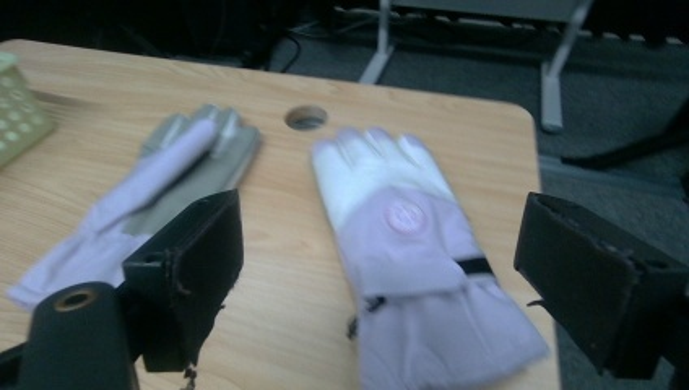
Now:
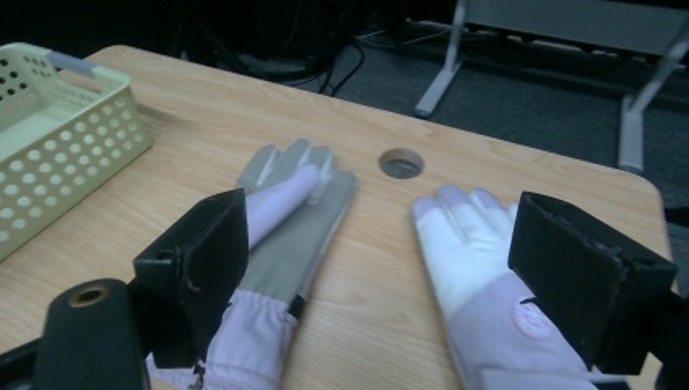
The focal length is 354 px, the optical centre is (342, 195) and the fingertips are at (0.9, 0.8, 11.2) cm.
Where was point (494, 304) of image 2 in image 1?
[373, 212]
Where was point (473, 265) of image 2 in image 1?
[358, 185]
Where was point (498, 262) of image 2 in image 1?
[379, 179]
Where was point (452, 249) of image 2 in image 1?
[341, 176]
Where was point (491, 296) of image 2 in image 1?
[371, 206]
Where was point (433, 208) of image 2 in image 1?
[327, 147]
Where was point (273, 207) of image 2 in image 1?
[170, 160]
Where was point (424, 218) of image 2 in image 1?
[320, 156]
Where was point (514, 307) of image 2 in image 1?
[389, 211]
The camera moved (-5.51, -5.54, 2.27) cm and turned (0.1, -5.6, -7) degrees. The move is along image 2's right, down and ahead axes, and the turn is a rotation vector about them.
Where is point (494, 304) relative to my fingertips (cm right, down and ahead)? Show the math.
In image 1: (373, 212)
Lens distortion: small
Corrected for the turn = (373, 212) rotated by (-0.1, 5.6, 7) degrees = (406, 219)
Shift in x = 406 − 494 = -88 px
Pixels from centre = 406 − 342 = 64 px
Depth = (focal length × move right − pixels from centre × move ahead) / shift = (354 × (-5.51) − 64 × 2.27) / (-88) = (-1950.54 − 145.28) / (-88) = -2095.82 / (-88) = 23.8 cm
Right of the camera = (x − centre x) × depth / focal length = (494 − 342) × 23.8 / 354 = 10.2 cm
Down from the camera = (y − centre y) × depth / focal length = (304 − 195) × 23.8 / 354 = 7.3 cm
From the fingertips = (right, down, depth) − fingertips = (10.2, 7.3, 23.8) − (0.9, 0.8, 11.2) = (9.3, 6.5, 12.6) cm
Between the fingers? no
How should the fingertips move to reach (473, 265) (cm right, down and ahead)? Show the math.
In image 1: (358, 185)
Lens distortion: small
Corrected for the turn = (358, 185) rotated by (-0.1, 5.6, 7) degrees = (394, 190)
Shift in x = 394 − 473 = -79 px
Pixels from centre = 394 − 342 = 52 px
Depth = (focal length × move right − pixels from centre × move ahead) / shift = (354 × (-5.51) − 52 × 2.27) / (-79) = (-1950.54 − 118.04) / (-79) = -2068.58 / (-79) = 26.2 cm
Right of the camera = (x − centre x) × depth / focal length = (473 − 342) × 26.2 / 354 = 9.7 cm
Down from the camera = (y − centre y) × depth / focal length = (265 − 195) × 26.2 / 354 = 5.2 cm
From the fingertips = (right, down, depth) − fingertips = (9.7, 5.2, 26.2) − (0.9, 0.8, 11.2) = (8.8, 4.4, 15.0) cm
Between the fingers? no
